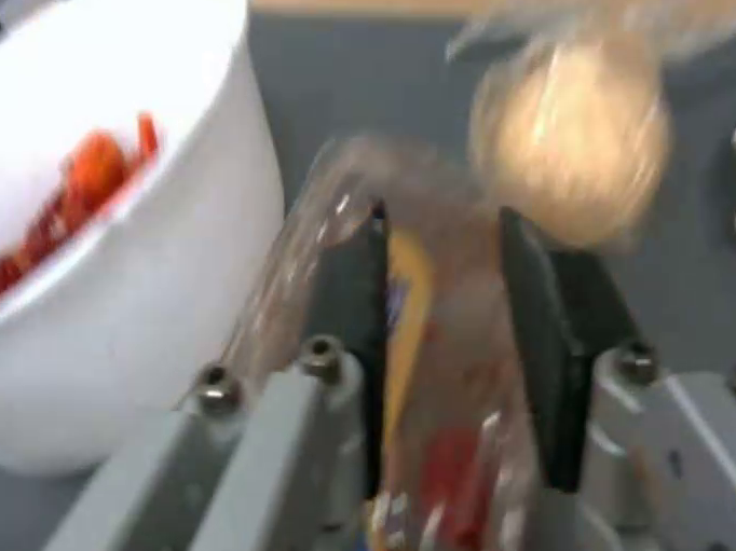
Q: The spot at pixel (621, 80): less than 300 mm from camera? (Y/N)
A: Y
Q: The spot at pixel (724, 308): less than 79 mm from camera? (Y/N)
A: N
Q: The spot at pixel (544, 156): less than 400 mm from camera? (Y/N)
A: Y
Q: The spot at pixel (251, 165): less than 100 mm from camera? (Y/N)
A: N
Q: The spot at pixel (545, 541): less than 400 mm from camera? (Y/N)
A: Y
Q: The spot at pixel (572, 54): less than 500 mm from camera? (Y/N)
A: Y
